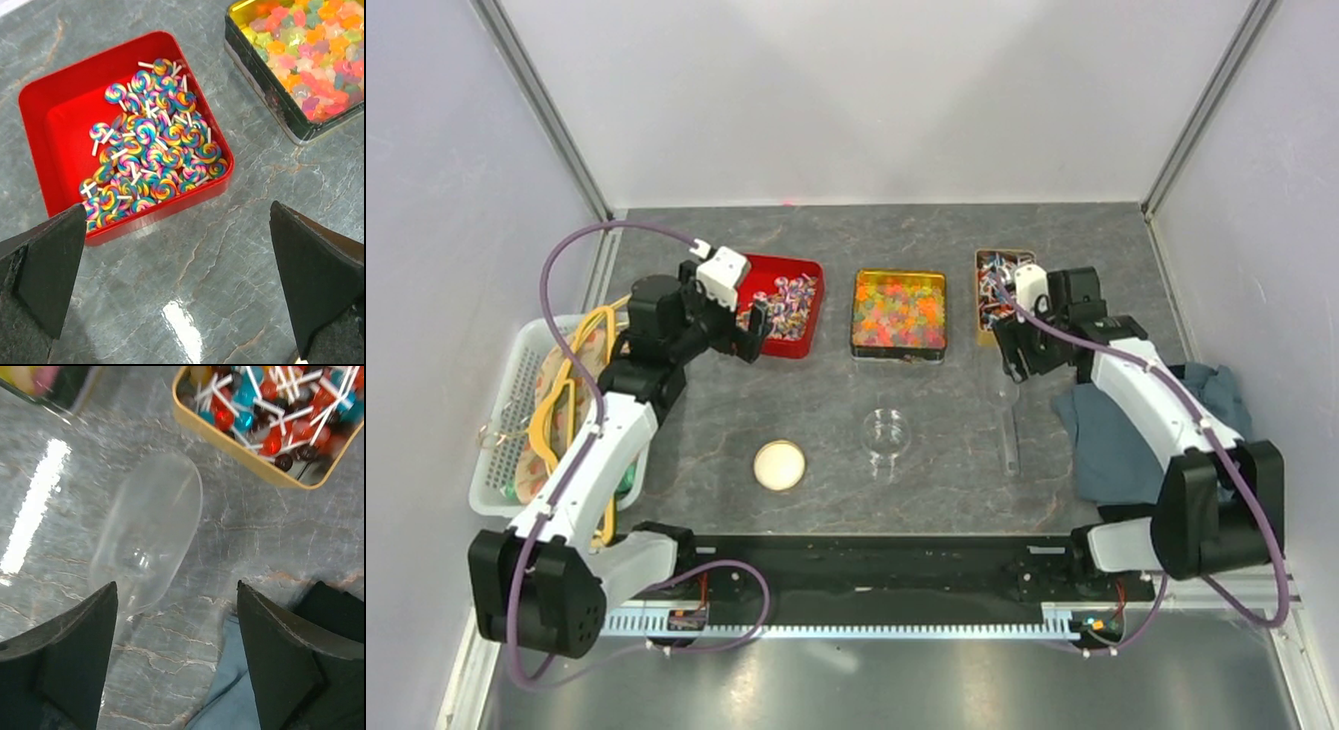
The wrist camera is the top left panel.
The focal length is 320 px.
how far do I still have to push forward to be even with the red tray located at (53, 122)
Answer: ~0.218 metres.
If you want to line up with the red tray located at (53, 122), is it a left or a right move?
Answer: Left.
